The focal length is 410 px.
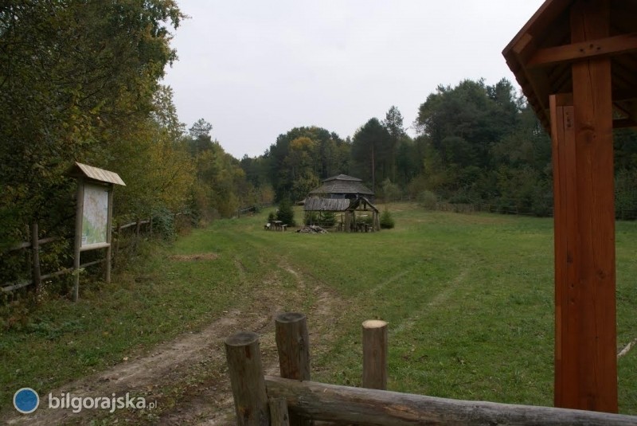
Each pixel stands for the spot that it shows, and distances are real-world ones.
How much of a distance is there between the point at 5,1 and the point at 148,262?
27.7ft

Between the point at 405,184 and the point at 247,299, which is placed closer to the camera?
the point at 247,299

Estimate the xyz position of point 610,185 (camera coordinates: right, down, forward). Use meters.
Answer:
(2.04, -0.19, 2.88)

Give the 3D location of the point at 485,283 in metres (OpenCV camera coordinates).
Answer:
(4.46, 1.87, 11.02)

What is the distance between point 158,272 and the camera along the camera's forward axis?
11852 mm

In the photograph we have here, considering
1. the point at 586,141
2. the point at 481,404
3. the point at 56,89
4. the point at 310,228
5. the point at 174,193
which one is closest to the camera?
the point at 481,404

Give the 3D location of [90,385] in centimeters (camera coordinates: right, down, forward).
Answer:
(-268, 203, 483)

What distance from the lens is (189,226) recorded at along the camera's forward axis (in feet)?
90.8

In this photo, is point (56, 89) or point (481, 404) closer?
point (481, 404)

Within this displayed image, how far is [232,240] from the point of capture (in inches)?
886

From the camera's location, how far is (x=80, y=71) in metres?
8.77

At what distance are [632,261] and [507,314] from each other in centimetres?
857

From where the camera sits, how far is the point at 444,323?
24.5 ft

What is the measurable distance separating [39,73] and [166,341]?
4.87 metres

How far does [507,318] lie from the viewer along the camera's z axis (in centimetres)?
766

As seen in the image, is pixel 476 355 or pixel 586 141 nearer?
pixel 586 141

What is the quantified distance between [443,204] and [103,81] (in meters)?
42.6

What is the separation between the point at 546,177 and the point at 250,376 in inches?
2029

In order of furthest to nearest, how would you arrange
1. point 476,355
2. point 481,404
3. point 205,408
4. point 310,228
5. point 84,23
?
point 310,228, point 84,23, point 476,355, point 205,408, point 481,404

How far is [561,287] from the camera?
2.98m

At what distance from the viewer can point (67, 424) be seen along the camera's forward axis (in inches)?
157

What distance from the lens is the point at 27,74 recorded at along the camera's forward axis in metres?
6.46

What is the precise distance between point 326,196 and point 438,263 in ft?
92.4
